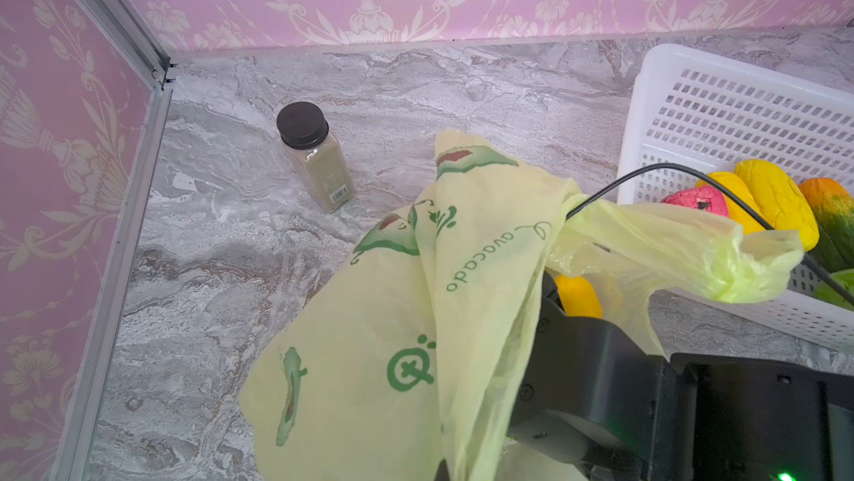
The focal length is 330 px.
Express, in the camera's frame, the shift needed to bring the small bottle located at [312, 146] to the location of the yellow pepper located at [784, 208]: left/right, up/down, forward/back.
49.9 cm right, 4.1 cm down, 5.9 cm forward
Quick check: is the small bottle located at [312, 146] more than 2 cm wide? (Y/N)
Y
